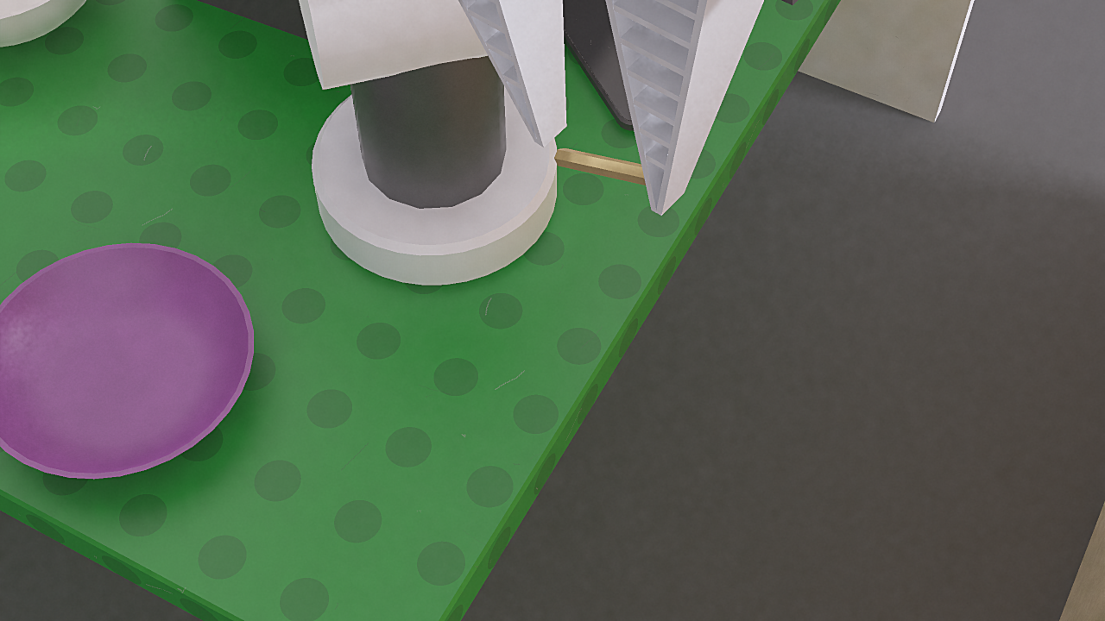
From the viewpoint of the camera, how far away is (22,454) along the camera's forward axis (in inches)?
30.04

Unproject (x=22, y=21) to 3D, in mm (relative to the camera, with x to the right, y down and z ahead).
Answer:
(-306, -167, 902)

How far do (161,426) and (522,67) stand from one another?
17.97 inches

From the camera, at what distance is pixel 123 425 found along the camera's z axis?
797mm

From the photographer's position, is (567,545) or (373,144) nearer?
(373,144)

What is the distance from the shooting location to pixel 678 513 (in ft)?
4.810

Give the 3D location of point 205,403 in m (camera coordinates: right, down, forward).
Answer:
(-0.178, 0.048, 0.799)

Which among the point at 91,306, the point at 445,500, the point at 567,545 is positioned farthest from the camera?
the point at 567,545

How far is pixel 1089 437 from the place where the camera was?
1.511m

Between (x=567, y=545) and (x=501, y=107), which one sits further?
(x=567, y=545)

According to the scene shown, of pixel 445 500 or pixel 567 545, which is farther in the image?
pixel 567 545

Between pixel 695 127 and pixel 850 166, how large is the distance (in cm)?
136.4

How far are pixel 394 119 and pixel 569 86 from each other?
0.590ft

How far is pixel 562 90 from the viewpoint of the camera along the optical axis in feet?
1.381

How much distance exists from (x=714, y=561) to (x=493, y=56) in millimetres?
1087

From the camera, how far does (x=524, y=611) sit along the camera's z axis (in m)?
1.411

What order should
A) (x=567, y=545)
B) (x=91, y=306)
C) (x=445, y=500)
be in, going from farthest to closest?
(x=567, y=545)
(x=91, y=306)
(x=445, y=500)

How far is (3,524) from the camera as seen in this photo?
57.53 inches

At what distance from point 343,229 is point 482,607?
657mm

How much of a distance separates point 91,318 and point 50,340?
0.024 meters

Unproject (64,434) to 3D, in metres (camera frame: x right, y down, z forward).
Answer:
(-0.248, 0.063, 0.793)

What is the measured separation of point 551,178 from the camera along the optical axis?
0.852m

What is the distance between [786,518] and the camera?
1463mm
